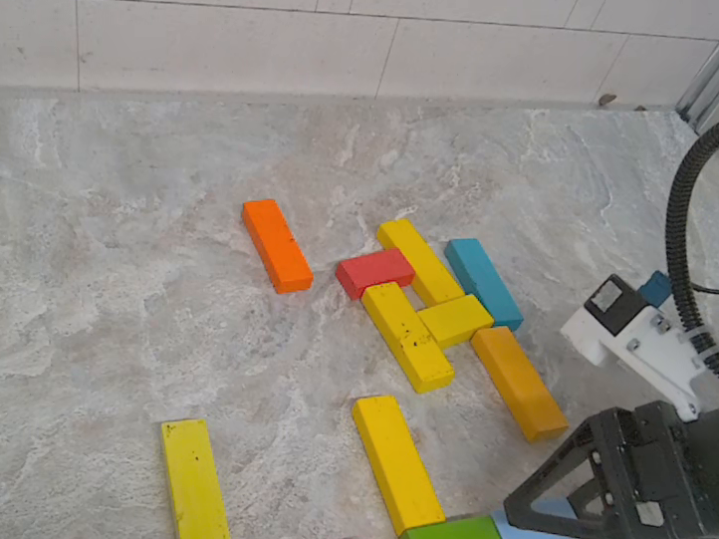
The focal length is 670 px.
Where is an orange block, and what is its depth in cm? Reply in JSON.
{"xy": [284, 260], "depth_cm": 51.9}
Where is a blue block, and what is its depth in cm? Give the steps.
Location: (469, 260)
Opposite edges: (455, 239), (509, 330)
Size in the image = sqrt((509 - 455)^2 + (330 - 239)^2) = 106 px
Physical size ≈ 8.9 cm
Distance from the camera = focal length * physical size / size in the image = 670 * 8.9 / 106 = 56.3 cm
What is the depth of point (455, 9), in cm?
68.0
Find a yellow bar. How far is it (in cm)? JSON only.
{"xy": [184, 434], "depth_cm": 41.0}
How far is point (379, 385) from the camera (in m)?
0.476
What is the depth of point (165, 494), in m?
0.395
